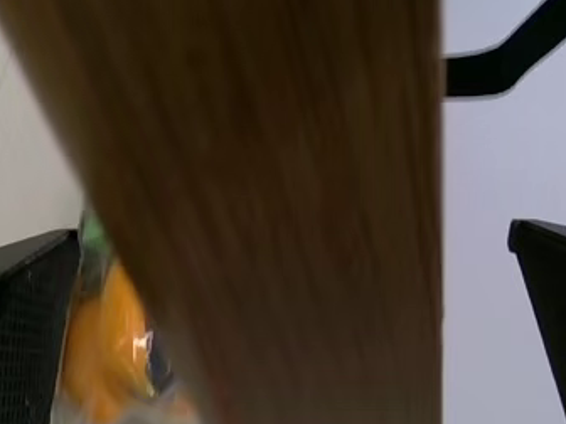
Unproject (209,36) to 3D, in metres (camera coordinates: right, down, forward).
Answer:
(-0.007, -0.018, 0.065)

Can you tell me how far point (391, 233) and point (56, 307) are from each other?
0.148 ft

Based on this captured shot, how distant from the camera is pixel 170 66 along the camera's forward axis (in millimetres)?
67

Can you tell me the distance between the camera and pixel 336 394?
105mm

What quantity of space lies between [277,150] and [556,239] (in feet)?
0.150

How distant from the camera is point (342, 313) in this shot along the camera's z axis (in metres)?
0.093

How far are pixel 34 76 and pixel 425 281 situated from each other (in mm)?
58

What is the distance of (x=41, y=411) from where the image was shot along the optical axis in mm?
85

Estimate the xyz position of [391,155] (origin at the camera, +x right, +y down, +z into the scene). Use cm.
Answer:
(1.1, -0.6, 7.1)

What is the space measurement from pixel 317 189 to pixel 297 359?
0.034 m

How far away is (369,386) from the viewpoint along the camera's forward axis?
10.4 cm

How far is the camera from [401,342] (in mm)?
100

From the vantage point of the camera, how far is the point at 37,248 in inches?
3.44

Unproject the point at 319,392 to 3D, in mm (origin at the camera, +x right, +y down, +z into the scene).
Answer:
(5, 28, 104)

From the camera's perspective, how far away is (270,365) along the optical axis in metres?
0.098

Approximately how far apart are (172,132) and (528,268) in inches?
2.38

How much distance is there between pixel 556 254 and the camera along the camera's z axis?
0.315 ft
